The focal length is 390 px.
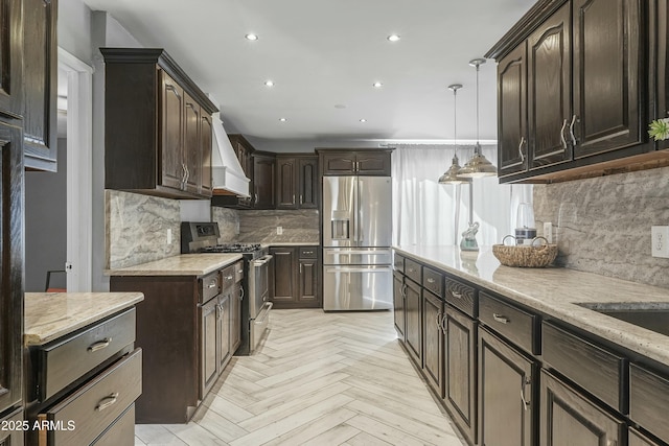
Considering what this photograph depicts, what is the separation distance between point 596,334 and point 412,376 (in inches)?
88.1

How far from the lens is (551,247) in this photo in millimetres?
2170

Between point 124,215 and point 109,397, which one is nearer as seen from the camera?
point 109,397

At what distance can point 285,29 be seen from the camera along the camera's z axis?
264cm

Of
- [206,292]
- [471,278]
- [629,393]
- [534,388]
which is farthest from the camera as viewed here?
[206,292]

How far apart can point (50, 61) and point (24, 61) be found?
0.56 ft

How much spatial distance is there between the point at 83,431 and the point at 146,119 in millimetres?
1769

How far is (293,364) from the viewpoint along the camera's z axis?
3355 millimetres

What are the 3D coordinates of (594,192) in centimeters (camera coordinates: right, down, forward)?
(133, -15, 198)

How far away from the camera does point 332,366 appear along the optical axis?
10.8ft

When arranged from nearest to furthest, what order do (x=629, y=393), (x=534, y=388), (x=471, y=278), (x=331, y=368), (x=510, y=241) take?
(x=629, y=393), (x=534, y=388), (x=471, y=278), (x=331, y=368), (x=510, y=241)

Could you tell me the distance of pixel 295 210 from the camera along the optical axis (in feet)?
19.9

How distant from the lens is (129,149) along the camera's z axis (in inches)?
93.8

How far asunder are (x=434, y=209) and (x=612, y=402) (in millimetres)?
5283

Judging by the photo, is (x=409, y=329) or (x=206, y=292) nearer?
(x=206, y=292)

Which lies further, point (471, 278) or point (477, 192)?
point (477, 192)

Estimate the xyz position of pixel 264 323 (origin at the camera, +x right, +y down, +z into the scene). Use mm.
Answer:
(-746, 1077, 4160)

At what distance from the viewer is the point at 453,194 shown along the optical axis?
6176mm

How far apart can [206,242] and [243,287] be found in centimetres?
66

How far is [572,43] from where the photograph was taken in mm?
1650

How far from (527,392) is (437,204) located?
494 cm

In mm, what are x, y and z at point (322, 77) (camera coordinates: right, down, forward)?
(-108, -1310, 3496)

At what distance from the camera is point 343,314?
520 centimetres
